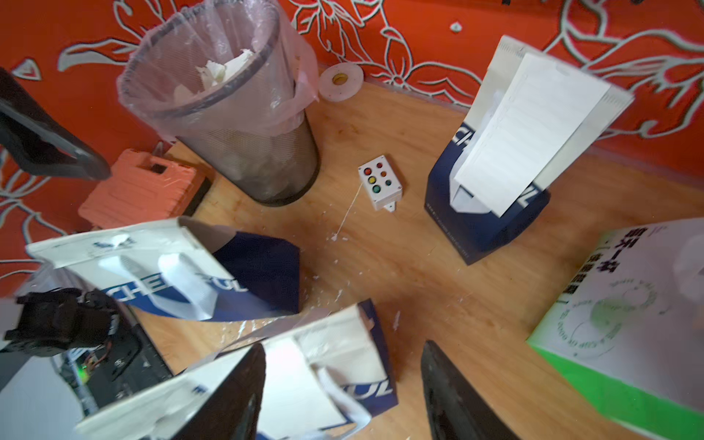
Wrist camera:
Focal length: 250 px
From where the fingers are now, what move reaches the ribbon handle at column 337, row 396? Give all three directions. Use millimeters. left: 7, down: 127 and forward: 56
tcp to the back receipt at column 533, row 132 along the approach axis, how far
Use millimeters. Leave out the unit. 188
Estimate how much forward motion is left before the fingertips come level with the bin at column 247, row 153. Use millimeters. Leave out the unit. 315
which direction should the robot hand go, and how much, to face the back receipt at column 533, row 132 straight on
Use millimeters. right: 183 and up: 47
